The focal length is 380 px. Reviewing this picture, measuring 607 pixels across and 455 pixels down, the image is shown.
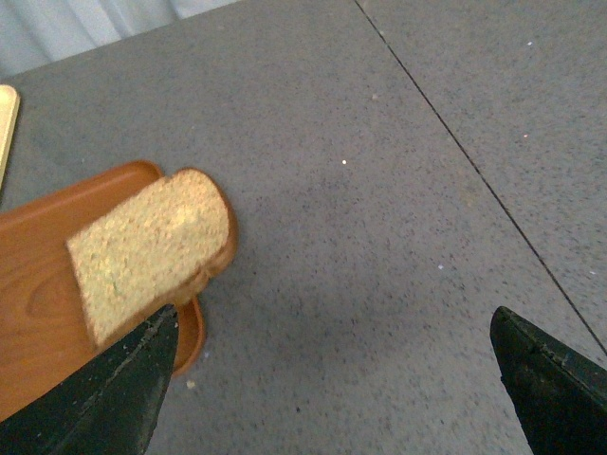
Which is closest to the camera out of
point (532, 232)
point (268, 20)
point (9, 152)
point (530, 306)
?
point (530, 306)

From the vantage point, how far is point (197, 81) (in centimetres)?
44.8

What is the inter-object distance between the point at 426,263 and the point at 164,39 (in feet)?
1.484

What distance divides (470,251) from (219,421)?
0.224m

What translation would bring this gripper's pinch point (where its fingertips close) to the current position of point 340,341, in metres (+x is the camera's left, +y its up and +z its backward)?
(-0.019, -0.058, -0.175)

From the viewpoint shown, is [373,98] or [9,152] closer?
[373,98]

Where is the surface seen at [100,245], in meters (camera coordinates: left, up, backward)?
(0.172, -0.011, -0.317)

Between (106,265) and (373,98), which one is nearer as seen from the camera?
(106,265)

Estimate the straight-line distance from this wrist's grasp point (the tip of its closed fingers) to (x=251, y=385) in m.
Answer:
0.195

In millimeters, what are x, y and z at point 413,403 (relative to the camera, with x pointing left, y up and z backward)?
(-73, -114, -249)

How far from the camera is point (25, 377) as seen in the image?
29.4cm

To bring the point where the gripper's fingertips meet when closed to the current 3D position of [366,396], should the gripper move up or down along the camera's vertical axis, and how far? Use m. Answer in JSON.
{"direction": "down", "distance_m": 0.089}

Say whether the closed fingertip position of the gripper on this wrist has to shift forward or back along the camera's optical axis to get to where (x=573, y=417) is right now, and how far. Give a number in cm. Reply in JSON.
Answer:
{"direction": "back", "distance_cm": 2.8}

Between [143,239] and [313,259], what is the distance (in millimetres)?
139

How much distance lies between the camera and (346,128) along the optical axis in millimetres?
377

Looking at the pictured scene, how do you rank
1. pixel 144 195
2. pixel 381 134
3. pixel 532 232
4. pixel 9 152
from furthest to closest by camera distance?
pixel 9 152
pixel 381 134
pixel 144 195
pixel 532 232

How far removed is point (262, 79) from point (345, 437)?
1.217ft

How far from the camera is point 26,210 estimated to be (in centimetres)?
37.2

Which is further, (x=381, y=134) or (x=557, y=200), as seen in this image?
(x=381, y=134)

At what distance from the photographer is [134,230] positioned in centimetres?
31.3

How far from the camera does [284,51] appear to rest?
0.453m

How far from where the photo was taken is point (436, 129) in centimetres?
36.1

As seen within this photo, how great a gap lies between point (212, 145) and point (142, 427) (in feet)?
1.121

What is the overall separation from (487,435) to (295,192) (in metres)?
0.233

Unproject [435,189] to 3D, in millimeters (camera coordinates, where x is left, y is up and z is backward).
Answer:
(-114, 37, -327)

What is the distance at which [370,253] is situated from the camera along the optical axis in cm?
30.6

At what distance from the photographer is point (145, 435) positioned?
0.084m
